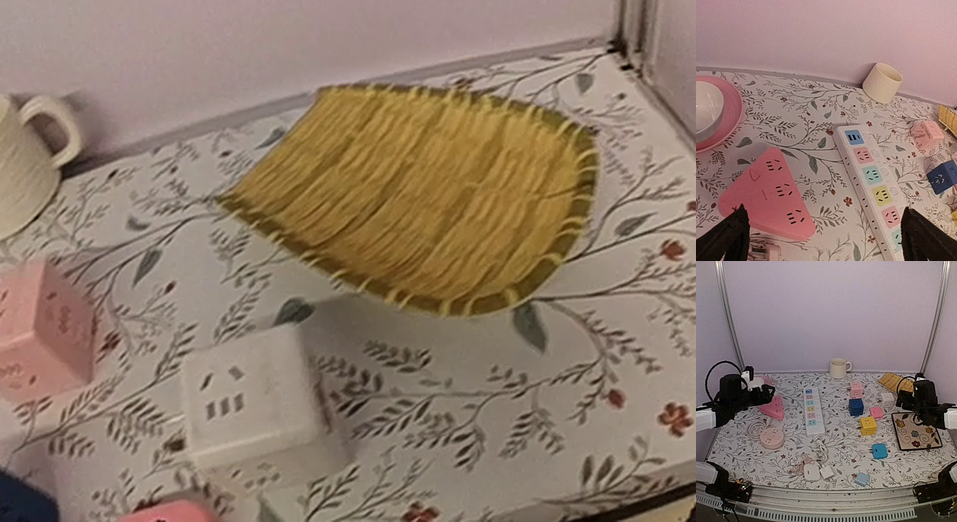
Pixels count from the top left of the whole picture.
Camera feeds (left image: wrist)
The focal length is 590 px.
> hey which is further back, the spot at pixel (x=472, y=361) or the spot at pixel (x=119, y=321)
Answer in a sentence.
The spot at pixel (x=119, y=321) is the farther one.
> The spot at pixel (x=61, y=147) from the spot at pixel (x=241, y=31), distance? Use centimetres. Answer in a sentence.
It comes to 18.4 cm.
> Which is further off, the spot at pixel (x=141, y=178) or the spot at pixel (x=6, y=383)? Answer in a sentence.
The farther one is the spot at pixel (x=141, y=178).
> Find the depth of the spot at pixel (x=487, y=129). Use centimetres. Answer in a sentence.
The spot at pixel (x=487, y=129) sits about 35.7 cm away.
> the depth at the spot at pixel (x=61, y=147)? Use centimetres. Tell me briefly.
Looks like 46.2 cm.
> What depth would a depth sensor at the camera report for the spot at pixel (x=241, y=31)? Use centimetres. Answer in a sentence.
It's roughly 44.0 cm from the lens.
